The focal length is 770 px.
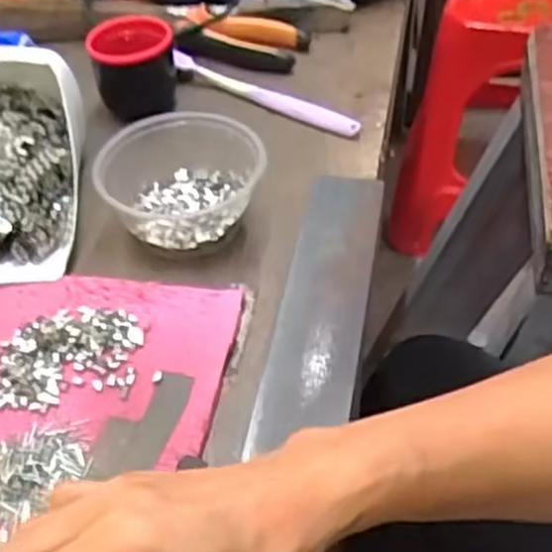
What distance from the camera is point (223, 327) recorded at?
0.437 metres

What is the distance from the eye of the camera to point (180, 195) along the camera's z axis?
1.693ft

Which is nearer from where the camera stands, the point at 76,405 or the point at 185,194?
the point at 76,405

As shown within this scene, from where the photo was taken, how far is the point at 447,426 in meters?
0.325

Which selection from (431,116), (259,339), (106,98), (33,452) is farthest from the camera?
(431,116)

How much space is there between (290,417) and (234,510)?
0.405 ft

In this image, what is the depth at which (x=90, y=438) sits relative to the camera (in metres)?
0.383

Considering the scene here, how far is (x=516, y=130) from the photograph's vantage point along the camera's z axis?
0.796 metres

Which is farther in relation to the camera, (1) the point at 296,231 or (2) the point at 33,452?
(1) the point at 296,231

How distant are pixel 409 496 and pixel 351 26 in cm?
48.6

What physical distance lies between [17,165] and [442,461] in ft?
1.074

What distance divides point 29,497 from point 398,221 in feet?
3.857

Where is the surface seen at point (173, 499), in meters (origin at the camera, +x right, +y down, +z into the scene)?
(-0.037, 0.081, 0.275)

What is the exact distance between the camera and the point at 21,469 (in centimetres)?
36.7

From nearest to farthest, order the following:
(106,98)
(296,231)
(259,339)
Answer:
(259,339) → (296,231) → (106,98)

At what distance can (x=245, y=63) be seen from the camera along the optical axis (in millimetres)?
644

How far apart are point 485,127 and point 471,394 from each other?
4.933 ft

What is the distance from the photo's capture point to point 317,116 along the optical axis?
58.4cm

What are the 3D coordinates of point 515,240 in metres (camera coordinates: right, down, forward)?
(0.268, -0.040, 0.895)

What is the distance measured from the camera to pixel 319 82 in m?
0.620

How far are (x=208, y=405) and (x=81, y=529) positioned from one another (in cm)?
13.6

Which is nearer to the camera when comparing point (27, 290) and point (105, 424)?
point (105, 424)

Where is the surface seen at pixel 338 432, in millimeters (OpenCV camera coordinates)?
(25, 65, 320)
